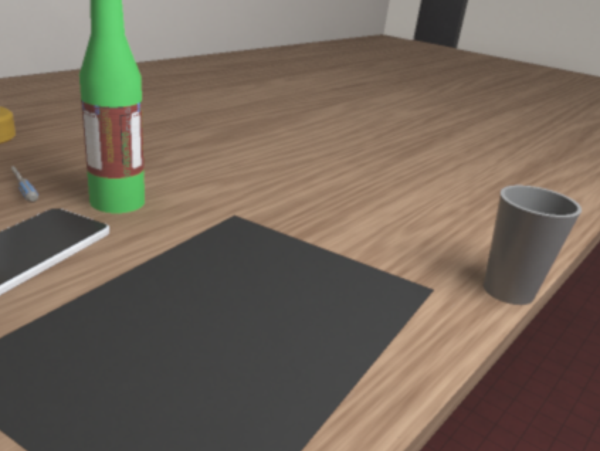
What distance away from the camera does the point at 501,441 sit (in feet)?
4.146

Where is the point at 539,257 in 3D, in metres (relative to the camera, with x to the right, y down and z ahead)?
(0.205, 0.028, 0.499)

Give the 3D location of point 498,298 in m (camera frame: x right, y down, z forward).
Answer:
(0.182, 0.068, 0.531)

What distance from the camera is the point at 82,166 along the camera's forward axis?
0.714m

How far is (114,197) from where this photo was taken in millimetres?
599

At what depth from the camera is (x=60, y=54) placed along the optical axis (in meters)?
1.136

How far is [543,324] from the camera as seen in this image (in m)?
1.716

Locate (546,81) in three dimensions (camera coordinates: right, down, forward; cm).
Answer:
(63.6, -36.8, 154.2)

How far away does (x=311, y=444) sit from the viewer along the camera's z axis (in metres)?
0.349

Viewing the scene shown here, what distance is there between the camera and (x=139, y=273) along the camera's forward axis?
0.504 meters

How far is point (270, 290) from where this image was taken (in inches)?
19.81

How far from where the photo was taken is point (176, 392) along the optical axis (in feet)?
1.232
